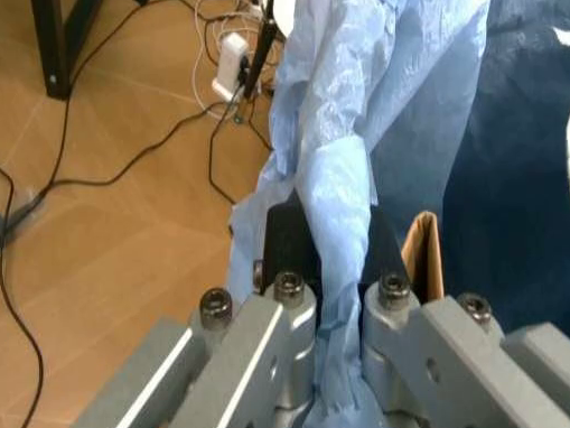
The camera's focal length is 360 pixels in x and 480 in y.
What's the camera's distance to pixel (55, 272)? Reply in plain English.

33.9 inches.

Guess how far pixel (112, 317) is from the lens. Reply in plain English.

Estimated at 33.7 inches.

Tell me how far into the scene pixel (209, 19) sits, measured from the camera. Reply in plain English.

Roughly 58.3 inches from the viewpoint.

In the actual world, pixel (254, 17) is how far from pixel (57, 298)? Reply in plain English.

I'd say 45.2 inches.

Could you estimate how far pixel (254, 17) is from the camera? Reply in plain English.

Roughly 62.0 inches from the viewpoint.

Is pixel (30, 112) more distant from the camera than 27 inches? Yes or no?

Yes

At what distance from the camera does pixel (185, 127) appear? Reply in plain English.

The depth is 46.5 inches.

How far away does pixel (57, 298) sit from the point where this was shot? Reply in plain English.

I'd say 33.0 inches.

